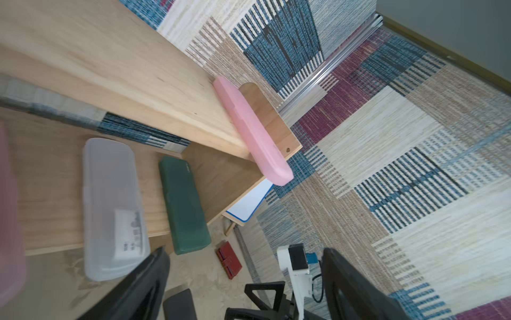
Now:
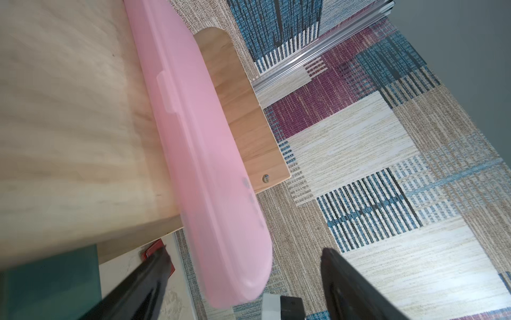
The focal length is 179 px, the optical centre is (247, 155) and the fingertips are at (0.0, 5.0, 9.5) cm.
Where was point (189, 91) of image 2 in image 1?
[244, 112]
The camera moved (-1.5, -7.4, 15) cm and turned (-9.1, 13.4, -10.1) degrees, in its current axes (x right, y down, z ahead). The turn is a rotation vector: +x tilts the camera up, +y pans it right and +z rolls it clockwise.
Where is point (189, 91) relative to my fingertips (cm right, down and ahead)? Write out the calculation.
Match in image 1: (244, 112)
Lens distortion: small, but non-square pixels can throw off triangulation
Estimated depth ≈ 11.1 cm
Right of the camera ≈ -3.6 cm
Down from the camera ≈ -3.7 cm
From the fingertips = (right, down, depth) - fingertips = (-3.6, -3.7, 11.1) - (0.0, 5.0, 9.5) = (-3.6, -8.7, 1.6) cm
Between the fingers? no
